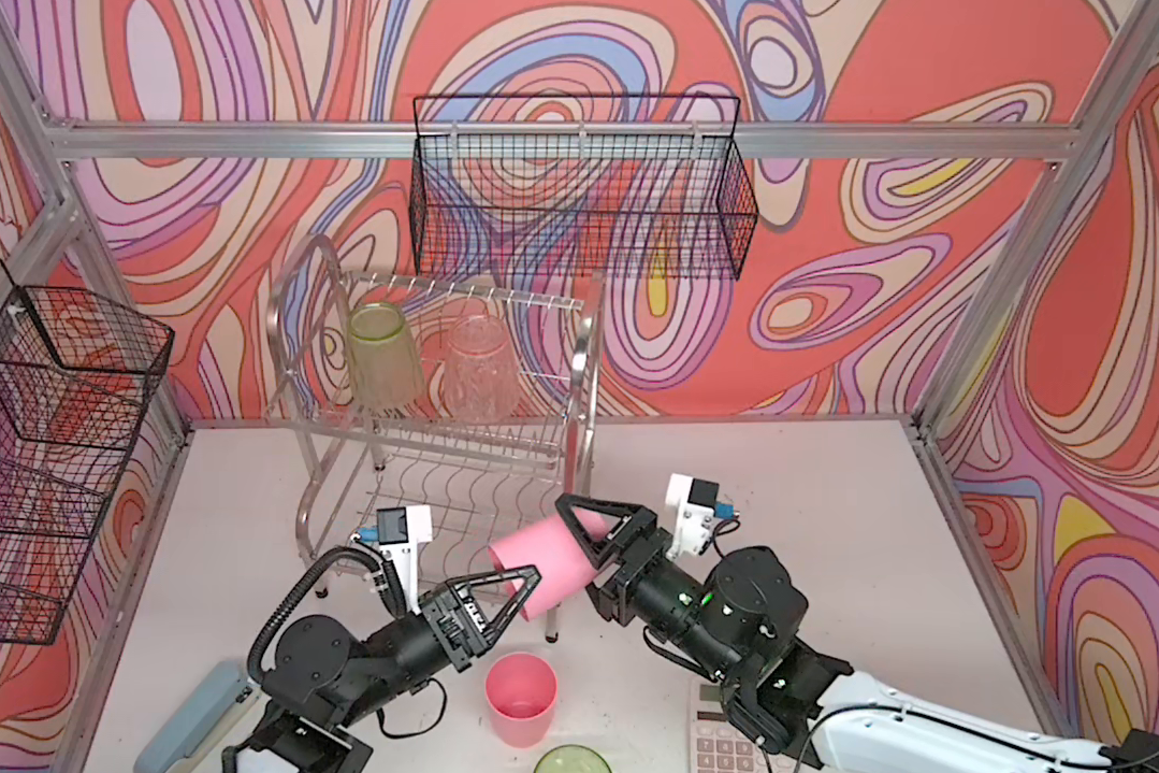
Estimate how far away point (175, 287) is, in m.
1.082
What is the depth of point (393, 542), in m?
0.657
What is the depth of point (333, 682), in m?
0.566
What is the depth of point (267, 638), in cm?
54.1
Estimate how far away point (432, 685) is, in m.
0.668
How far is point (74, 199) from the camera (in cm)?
95.5
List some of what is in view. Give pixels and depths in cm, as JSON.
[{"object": "clear pink cup", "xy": [478, 358], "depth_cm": 81.2}]
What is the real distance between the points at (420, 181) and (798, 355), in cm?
62.3
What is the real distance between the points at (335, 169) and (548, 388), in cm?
44.9
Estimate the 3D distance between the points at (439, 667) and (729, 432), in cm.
76.8
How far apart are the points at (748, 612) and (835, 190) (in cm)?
69.1
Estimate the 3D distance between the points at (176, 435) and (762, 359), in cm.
92.5
